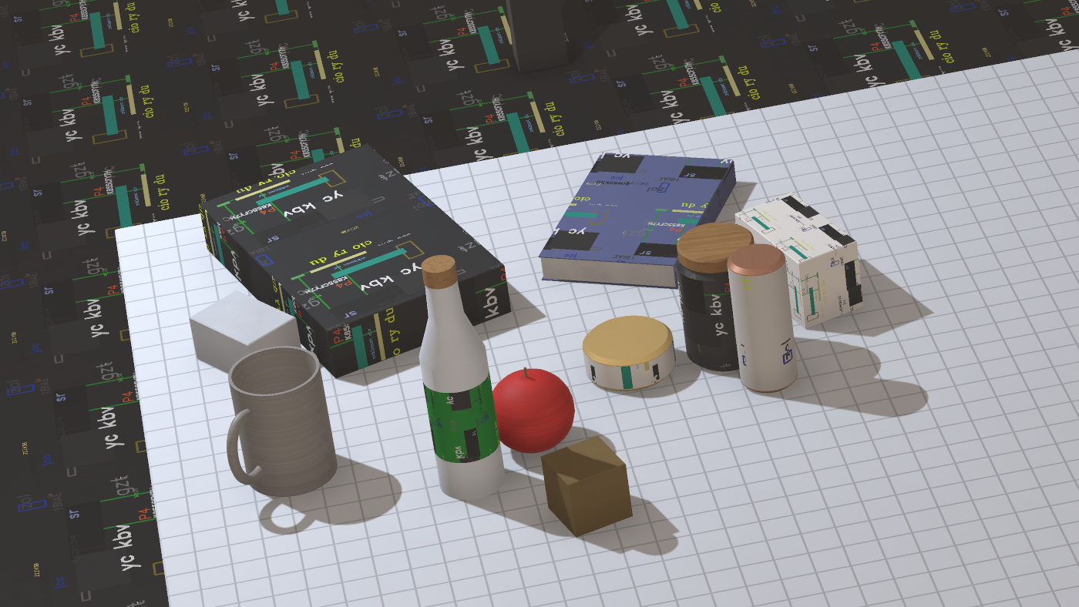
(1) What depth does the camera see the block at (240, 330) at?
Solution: 393 centimeters.
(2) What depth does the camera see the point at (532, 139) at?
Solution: 592 centimeters.
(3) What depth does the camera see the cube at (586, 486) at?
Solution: 363 centimeters.
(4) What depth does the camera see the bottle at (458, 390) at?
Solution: 366 centimeters.
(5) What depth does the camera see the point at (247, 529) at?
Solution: 372 centimeters.
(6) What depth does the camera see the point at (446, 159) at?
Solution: 590 centimeters.
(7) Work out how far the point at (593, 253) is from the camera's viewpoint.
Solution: 401 centimeters.
